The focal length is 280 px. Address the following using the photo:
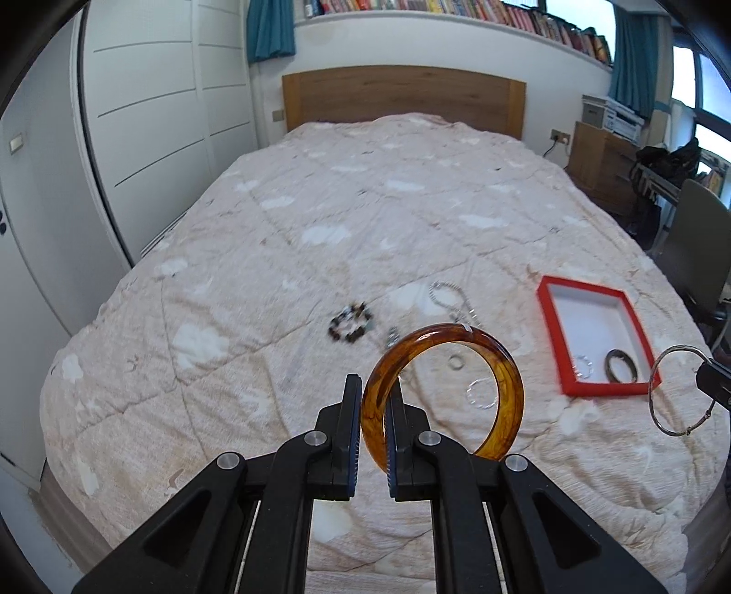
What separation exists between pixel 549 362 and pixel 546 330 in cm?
6.1

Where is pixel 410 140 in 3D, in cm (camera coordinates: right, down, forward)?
(18.0, -78.8, 111.6)

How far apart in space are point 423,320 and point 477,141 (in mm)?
1199

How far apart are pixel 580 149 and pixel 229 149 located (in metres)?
2.28

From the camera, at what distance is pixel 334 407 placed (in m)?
0.10

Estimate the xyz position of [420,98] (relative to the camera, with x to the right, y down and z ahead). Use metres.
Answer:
(0.298, -1.303, 1.349)

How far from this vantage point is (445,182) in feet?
2.62

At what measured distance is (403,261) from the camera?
18.98 inches

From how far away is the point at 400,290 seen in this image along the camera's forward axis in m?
0.43

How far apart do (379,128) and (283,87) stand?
82.1 cm

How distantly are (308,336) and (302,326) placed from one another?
0.02 m

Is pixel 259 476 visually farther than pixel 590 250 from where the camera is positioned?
No

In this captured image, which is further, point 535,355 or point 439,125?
point 439,125

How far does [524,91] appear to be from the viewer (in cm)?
117.2

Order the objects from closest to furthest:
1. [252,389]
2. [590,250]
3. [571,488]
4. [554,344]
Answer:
[571,488], [252,389], [554,344], [590,250]

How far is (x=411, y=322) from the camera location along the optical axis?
38.1cm

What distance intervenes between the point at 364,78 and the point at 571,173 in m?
1.54

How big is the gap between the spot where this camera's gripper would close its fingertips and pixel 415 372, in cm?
20.9

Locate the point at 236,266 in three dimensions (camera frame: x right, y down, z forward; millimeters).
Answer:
(-254, -84, 481)

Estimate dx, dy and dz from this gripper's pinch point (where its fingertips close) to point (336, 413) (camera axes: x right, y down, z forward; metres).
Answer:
(-0.013, 0.002, -0.035)

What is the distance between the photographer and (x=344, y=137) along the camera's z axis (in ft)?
3.88

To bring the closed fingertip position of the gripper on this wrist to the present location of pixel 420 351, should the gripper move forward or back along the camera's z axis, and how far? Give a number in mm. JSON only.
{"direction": "back", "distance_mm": 22}

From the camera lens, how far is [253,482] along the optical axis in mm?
63

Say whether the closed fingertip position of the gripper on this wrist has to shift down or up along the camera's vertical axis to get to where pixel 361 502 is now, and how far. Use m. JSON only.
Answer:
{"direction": "down", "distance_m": 0.154}

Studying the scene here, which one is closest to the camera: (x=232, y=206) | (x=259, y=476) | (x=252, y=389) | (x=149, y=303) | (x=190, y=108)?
(x=259, y=476)

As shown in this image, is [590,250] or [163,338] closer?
[163,338]

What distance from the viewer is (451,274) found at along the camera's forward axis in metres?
0.46
